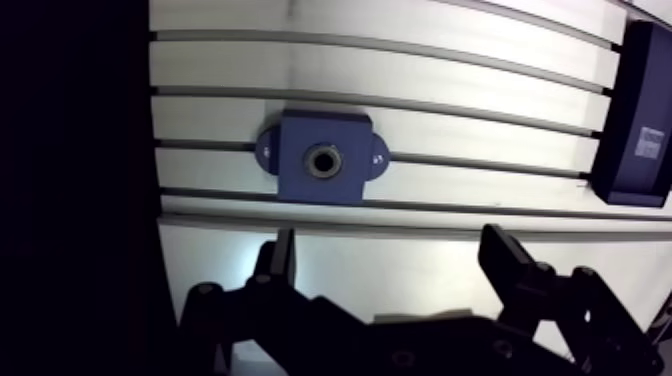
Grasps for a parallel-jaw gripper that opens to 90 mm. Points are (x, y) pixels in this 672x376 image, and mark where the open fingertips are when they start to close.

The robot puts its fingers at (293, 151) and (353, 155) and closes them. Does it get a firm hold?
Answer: No

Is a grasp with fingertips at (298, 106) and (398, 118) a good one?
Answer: No

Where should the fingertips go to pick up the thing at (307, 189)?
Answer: [[272, 150], [374, 156]]

